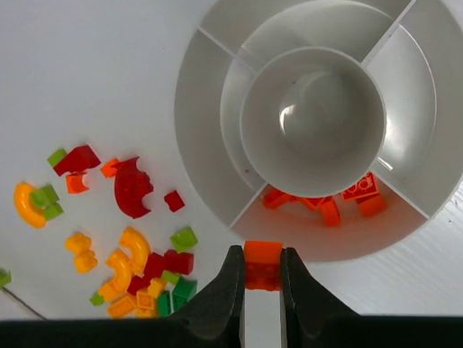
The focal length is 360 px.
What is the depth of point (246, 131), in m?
0.155
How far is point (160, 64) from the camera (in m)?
0.271
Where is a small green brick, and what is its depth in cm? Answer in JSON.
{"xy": [184, 240], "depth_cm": 30.0}
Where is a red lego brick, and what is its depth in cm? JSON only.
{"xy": [177, 262], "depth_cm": 30.5}
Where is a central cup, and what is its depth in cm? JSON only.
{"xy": [313, 116], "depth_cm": 23.9}
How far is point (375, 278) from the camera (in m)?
0.284
